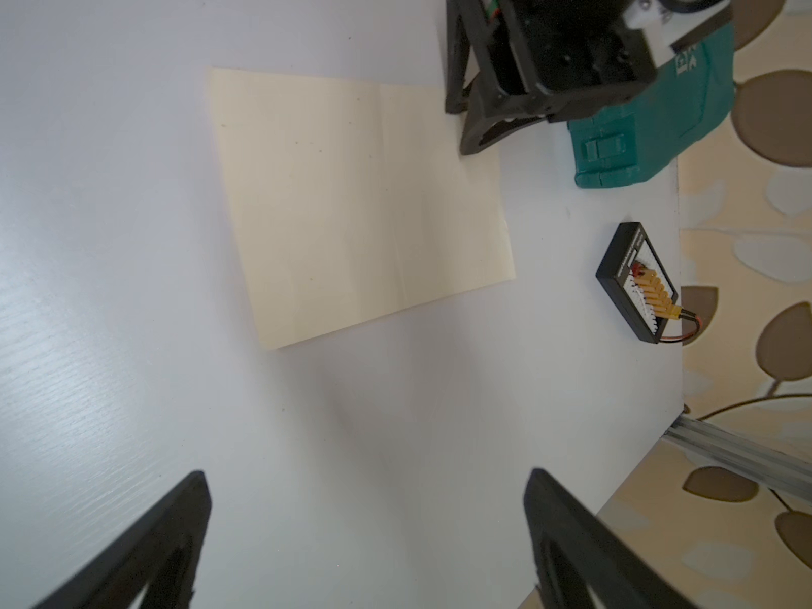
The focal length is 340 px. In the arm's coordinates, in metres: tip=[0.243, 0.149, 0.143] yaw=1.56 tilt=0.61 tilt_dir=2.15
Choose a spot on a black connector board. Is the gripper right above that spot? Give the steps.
Black connector board: pixel (632, 250)
Spot straight below the gripper: (253, 358)
Error right in the picture ~ 0.391 m
Error up in the picture ~ 0.063 m
Picture right, in the arm's axes = (cos(yaw), sin(yaw)) = (cos(1.56), sin(1.56)) = (0.011, 1.000)
Picture up, in the arm's axes = (-sin(yaw), cos(yaw)) = (-1.000, 0.011)
Move = error right * picture right + error up * picture up = 0.391 * (0.011, 1.000) + 0.063 * (-1.000, 0.011) = (-0.059, 0.392) m
Target = tip + move = (0.243, 0.149) + (-0.059, 0.392) = (0.184, 0.541) m
Distance to move = sqrt((-0.059)**2 + 0.392**2) = 0.396 m
Lined up (within 0.02 m)? 0.396 >= 0.02, so no
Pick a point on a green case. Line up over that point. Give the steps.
Green case: pixel (632, 138)
Spot straight below the gripper: (253, 358)
Error right in the picture ~ 0.300 m
Error up in the picture ~ 0.149 m
Picture right, in the arm's axes = (cos(yaw), sin(yaw)) = (cos(1.56), sin(1.56)) = (0.011, 1.000)
Picture up, in the arm's axes = (-sin(yaw), cos(yaw)) = (-1.000, 0.011)
Move = error right * picture right + error up * picture up = 0.300 * (0.011, 1.000) + 0.149 * (-1.000, 0.011) = (-0.146, 0.302) m
Target = tip + move = (0.243, 0.149) + (-0.146, 0.302) = (0.097, 0.451) m
Distance to move = sqrt((-0.146)**2 + 0.302**2) = 0.335 m
Lined up to begin with (within 0.02 m)? 0.335 >= 0.02, so no
